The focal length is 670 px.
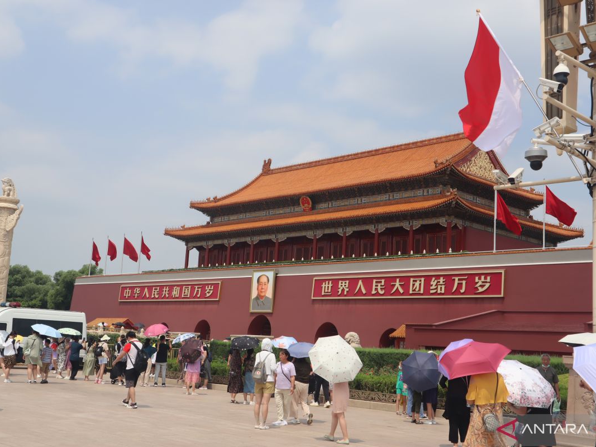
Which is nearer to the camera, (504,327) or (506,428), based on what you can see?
(506,428)

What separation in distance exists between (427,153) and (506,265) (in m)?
10.4

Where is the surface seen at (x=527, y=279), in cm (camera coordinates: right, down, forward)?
(700, 171, 2068)

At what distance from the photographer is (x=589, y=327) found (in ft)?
55.0

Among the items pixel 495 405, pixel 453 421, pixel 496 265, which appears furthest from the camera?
pixel 496 265

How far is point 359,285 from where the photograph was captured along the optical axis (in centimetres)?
2576

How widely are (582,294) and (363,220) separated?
35.8ft

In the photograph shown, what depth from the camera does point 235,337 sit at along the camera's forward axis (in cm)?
1558

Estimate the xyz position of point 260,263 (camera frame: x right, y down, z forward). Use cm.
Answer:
(-175, 184, 3102)

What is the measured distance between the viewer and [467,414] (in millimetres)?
8634

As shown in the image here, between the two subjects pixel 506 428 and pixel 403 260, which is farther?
pixel 403 260

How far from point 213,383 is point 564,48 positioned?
43.1 ft

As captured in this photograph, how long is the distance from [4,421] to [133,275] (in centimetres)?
2783

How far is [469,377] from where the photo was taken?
8062 millimetres

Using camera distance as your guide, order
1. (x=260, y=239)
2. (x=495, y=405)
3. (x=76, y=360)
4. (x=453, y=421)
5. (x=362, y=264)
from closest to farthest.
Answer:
(x=495, y=405), (x=453, y=421), (x=76, y=360), (x=362, y=264), (x=260, y=239)

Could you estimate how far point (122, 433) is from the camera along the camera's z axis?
898cm

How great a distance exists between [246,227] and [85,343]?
1330 cm

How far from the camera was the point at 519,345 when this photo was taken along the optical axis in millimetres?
17585

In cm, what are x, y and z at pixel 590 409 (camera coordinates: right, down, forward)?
(407, 258, 943)

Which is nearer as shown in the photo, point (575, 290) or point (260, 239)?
point (575, 290)

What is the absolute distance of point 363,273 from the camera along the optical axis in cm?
2579

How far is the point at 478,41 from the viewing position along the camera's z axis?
11.0 m

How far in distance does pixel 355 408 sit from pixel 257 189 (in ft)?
75.3
